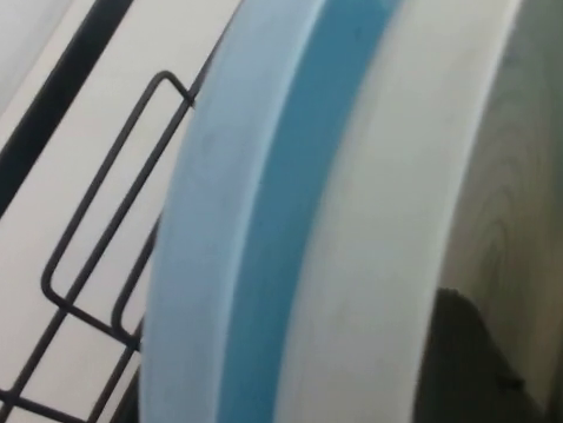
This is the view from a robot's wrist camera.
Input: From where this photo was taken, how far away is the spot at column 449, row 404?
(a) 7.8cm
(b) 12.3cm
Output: a
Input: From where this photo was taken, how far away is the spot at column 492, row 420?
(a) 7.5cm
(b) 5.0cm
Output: a
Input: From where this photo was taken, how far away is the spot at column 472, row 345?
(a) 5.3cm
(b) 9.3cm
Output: b
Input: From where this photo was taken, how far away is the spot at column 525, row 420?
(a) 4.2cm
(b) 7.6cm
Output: b
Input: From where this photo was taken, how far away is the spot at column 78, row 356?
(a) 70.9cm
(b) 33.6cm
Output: b
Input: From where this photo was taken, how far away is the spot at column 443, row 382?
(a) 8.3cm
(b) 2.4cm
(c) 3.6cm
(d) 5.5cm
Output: a
